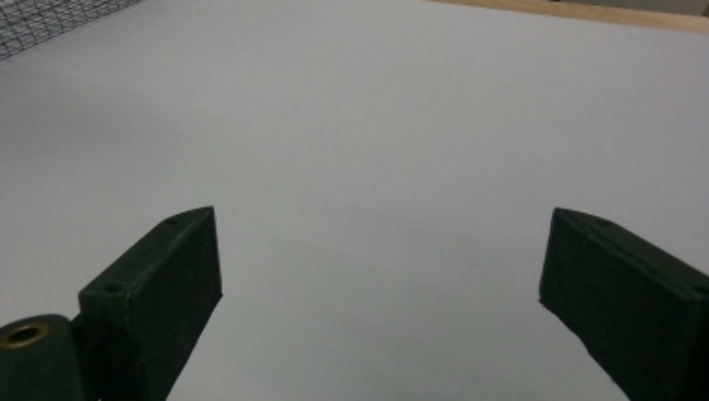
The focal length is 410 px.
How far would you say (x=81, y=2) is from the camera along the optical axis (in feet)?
1.424

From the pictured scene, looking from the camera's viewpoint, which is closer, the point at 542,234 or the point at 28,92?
the point at 542,234

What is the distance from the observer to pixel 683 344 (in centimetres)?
6.4

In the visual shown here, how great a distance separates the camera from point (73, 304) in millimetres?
170

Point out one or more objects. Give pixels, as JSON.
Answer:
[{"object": "wire basket", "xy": [15, 13]}]

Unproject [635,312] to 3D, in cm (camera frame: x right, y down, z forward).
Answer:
(5.0, 2.0, 7.3)

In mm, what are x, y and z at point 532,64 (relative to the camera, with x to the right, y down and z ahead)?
(133, -102, 305)

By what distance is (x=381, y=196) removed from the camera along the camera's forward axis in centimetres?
21.1

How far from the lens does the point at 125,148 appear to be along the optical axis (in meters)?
0.248

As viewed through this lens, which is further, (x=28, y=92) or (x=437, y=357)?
(x=28, y=92)

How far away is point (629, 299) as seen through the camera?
0.243ft

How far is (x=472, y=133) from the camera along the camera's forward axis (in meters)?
0.247

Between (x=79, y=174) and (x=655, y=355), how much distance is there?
0.270 meters

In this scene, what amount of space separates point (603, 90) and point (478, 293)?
7.69 inches

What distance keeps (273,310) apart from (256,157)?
103 millimetres

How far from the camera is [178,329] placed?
7.5cm

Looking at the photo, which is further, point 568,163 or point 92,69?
point 92,69
